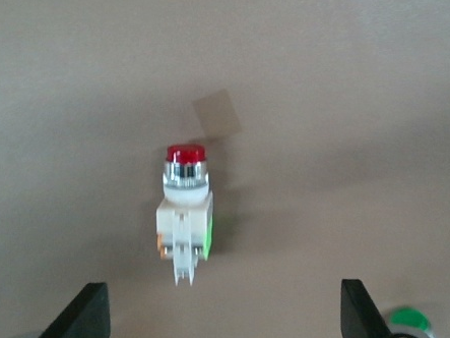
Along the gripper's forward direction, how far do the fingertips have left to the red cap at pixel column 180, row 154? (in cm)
Looking down the gripper's axis, the fingertips are behind the red cap at pixel column 180, row 154 by 7.8cm.

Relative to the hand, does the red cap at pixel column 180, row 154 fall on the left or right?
Relative to my fingers, the red cap at pixel column 180, row 154 is on my left.

